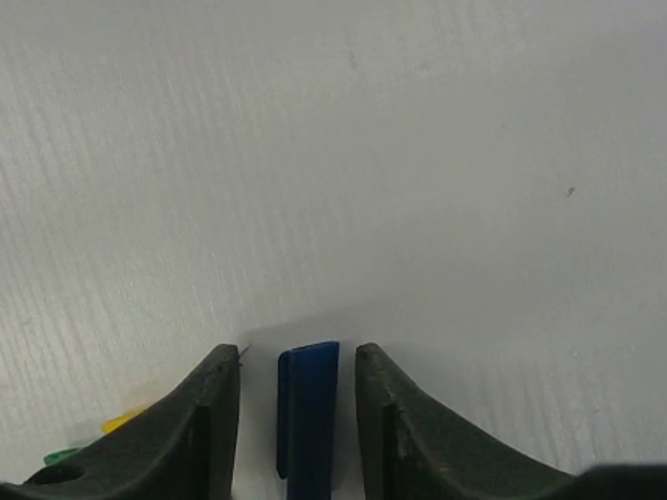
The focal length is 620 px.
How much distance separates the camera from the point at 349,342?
15.1 cm

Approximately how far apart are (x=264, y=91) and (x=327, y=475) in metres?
0.094

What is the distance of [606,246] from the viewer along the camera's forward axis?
0.495 ft

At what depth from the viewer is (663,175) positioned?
15.1 centimetres

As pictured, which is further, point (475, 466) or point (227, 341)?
point (227, 341)

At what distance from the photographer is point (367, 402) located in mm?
115

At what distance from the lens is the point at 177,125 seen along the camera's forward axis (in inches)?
5.93

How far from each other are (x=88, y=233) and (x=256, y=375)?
0.055 m

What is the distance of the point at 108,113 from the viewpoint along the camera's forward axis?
151 millimetres

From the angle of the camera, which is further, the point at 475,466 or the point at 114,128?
the point at 114,128

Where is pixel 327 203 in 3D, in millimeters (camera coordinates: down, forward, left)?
(-11, 151, 2)

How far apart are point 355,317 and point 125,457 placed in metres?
0.080

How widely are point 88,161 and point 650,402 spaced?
150mm

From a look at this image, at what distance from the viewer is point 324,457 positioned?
0.475 ft

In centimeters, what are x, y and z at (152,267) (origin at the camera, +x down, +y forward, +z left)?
(0.5, 15.1, 4.5)

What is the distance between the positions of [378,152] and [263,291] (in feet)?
0.144

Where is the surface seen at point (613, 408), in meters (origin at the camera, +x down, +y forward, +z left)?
(0.039, 0.151, -0.068)

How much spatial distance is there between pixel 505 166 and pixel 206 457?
0.099 m

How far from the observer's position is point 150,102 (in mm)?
151

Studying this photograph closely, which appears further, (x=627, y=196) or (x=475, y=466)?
(x=627, y=196)

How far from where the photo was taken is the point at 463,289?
0.494 ft
